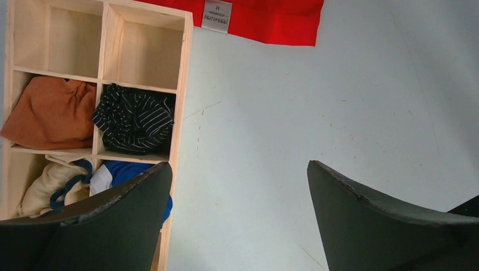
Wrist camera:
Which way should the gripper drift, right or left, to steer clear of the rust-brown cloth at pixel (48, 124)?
right
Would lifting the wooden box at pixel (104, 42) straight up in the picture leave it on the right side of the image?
no
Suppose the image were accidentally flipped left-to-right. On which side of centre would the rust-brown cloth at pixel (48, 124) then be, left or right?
right
